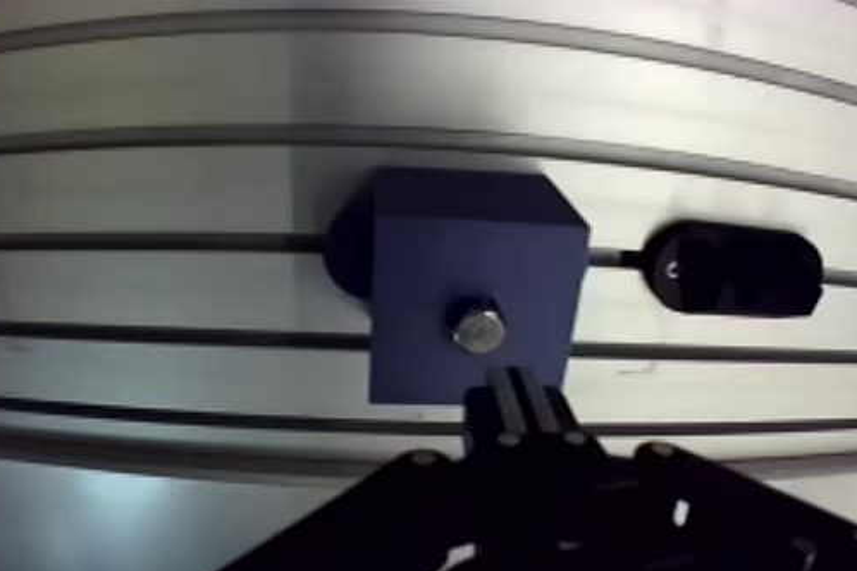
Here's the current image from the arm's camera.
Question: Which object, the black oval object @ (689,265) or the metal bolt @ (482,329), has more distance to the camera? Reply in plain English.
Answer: Seen from the camera, of the black oval object @ (689,265) and the metal bolt @ (482,329) the further one is the black oval object.

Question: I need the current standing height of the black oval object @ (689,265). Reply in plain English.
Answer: As it sits, the black oval object @ (689,265) is 0.029 m tall.

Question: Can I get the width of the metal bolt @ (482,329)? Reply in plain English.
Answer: The width of the metal bolt @ (482,329) is 0.019 m.

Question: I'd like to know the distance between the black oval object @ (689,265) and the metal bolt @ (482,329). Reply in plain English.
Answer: The direct distance between the black oval object @ (689,265) and the metal bolt @ (482,329) works out to 0.127 m.

